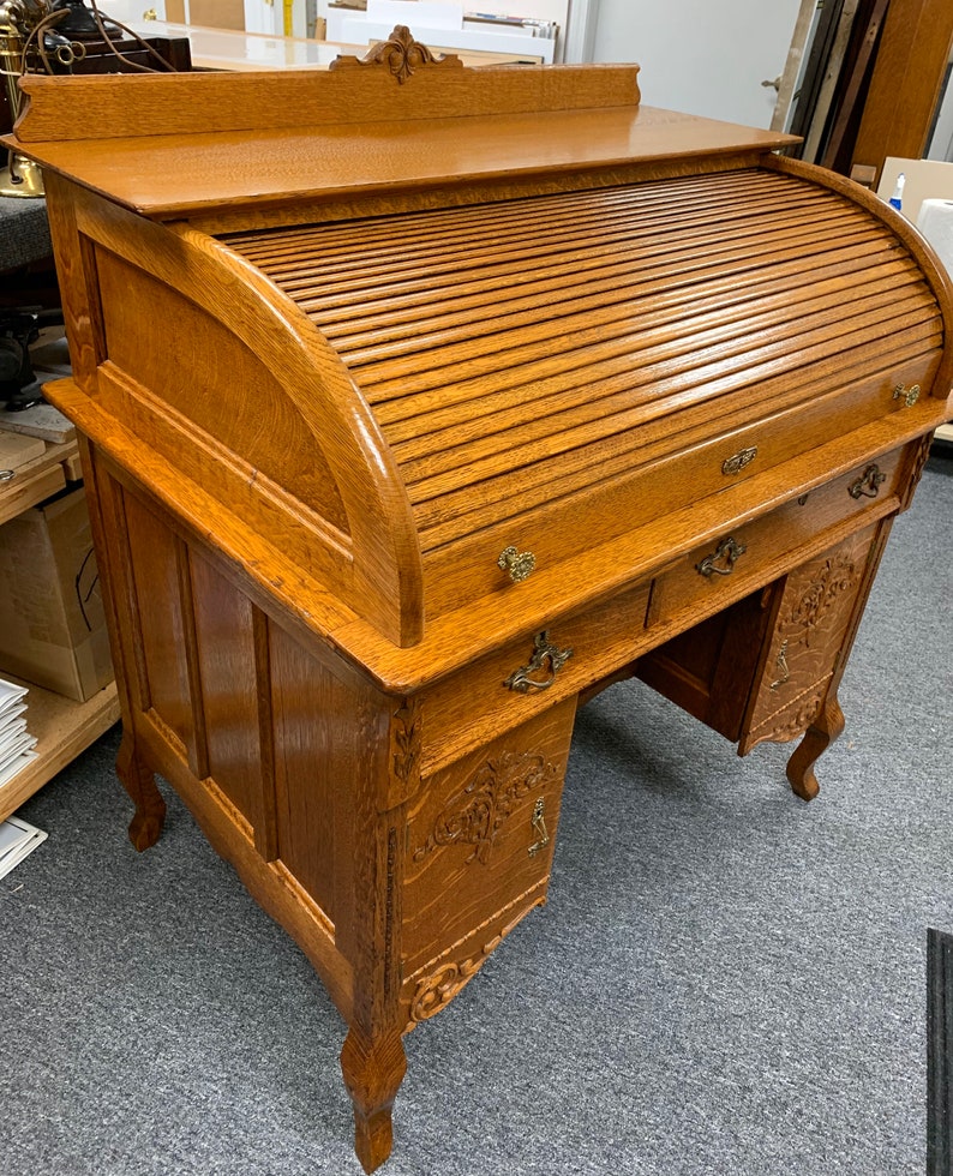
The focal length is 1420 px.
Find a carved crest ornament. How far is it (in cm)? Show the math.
Position in the image: (399, 55)
Opposite edges: (335, 58), (457, 57)
Apparent size = √((457 - 335)² + (58 - 57)²) = 122 px
Actual size ≈ 20.7 cm
Distance from the camera = focal length · actual size / apparent size = 1420 · 20.7 / 122 = 240.9 cm
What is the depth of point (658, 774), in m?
3.243
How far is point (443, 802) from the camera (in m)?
2.043
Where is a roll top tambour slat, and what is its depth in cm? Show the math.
Position in the image: (599, 329)
Opposite edges: (345, 358), (925, 286)
Apparent size = √((925 - 345)² + (358 - 286)²) = 584 px
Actual size ≈ 86.0 cm
Distance from the camera = focal length · actual size / apparent size = 1420 · 86.0 / 584 = 209.1 cm
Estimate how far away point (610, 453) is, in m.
1.978
